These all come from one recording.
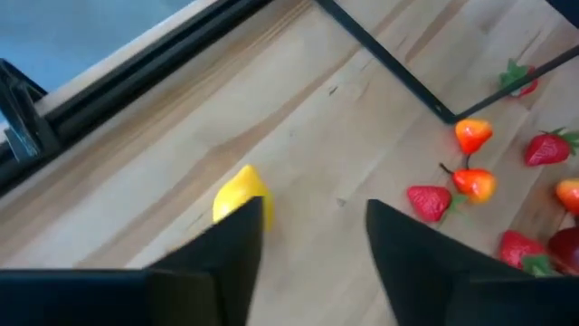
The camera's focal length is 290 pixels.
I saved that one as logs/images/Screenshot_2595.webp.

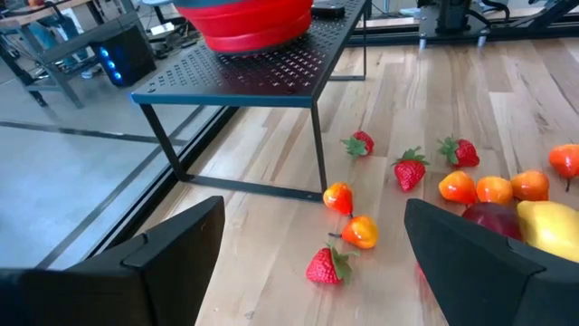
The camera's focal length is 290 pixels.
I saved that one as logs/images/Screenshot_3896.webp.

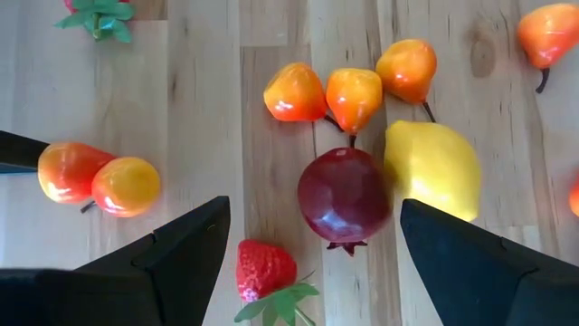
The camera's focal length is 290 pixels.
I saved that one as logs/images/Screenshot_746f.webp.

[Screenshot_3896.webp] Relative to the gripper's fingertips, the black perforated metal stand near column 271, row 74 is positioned 1 in to the left, 2 in up and 9 in forward.
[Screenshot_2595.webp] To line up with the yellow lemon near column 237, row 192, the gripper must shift left.
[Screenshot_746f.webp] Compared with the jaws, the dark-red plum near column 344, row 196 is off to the right.
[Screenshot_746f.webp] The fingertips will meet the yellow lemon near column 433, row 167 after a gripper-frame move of 2 in to the right, 0 in up and 1 in forward.
